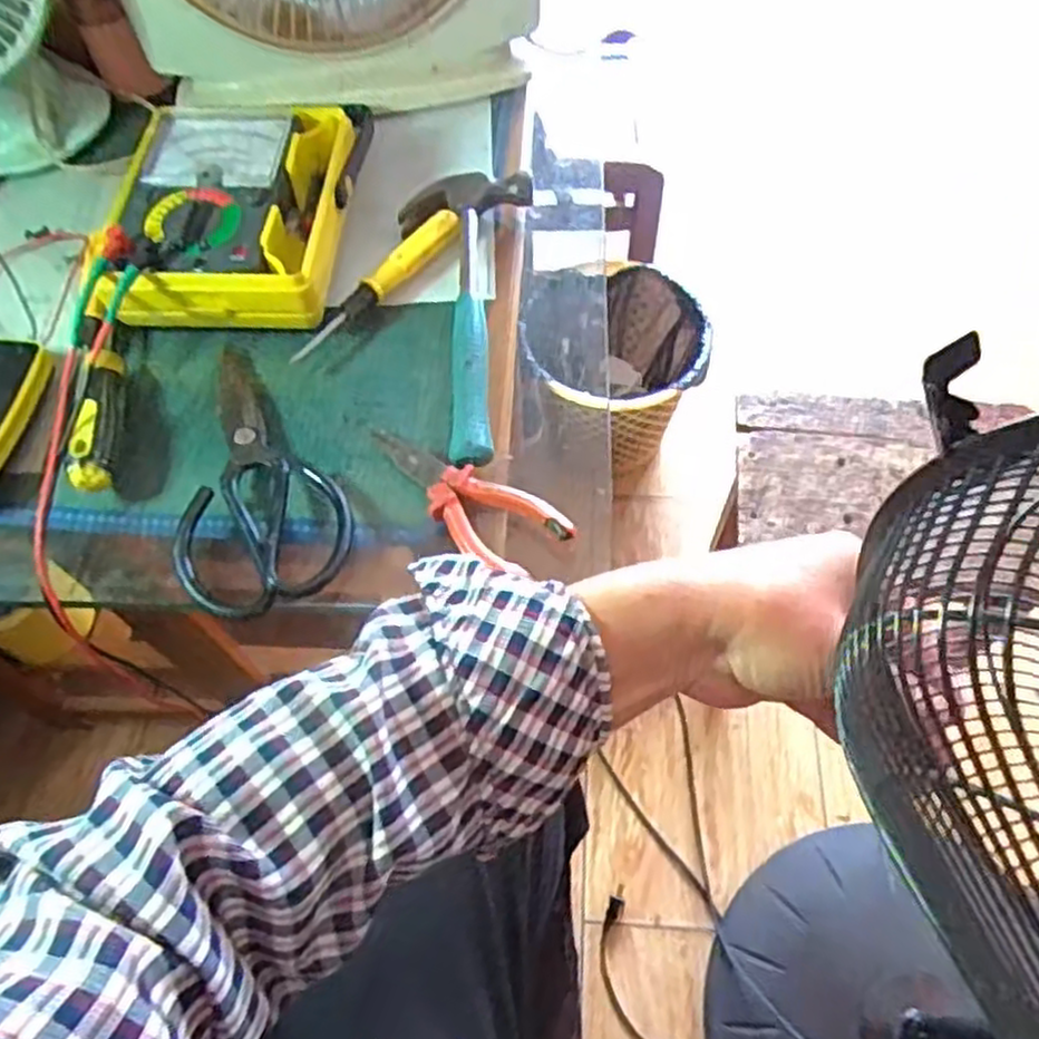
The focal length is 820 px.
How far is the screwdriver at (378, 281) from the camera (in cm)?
53.2
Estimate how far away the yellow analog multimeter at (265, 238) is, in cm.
51.1
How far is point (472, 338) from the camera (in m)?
0.499
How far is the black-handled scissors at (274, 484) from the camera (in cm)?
47.8
